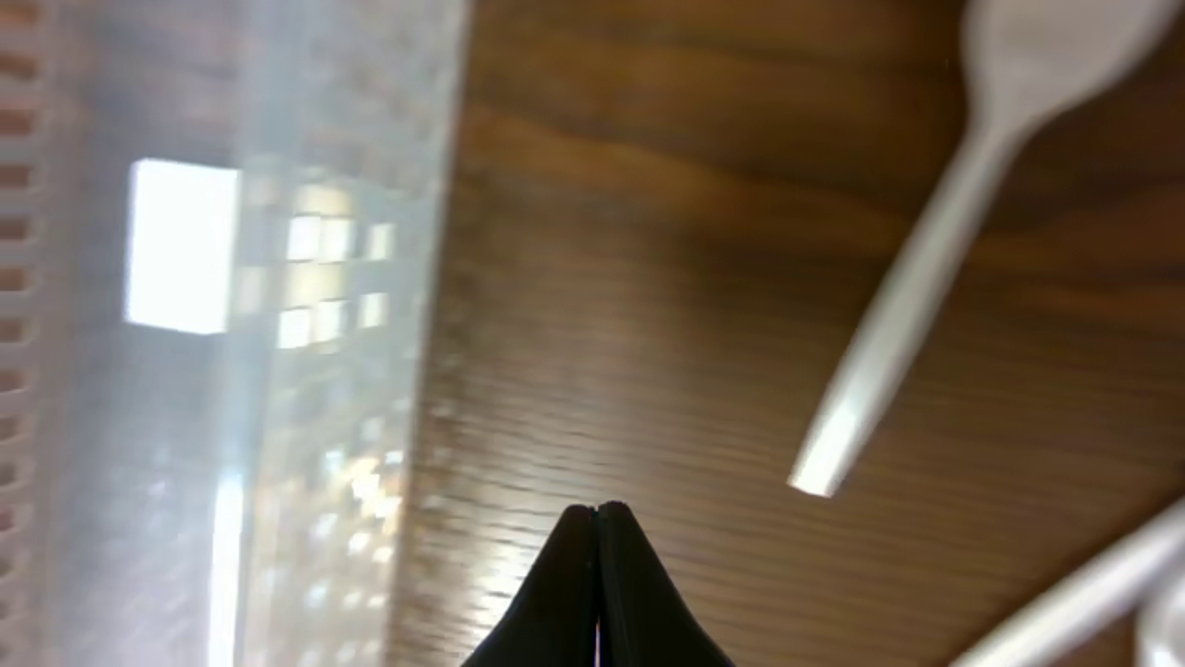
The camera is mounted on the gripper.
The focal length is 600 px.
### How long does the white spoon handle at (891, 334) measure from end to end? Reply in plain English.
That's around 10.4 centimeters.

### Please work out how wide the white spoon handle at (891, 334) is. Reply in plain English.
Best guess: 1.6 centimeters.

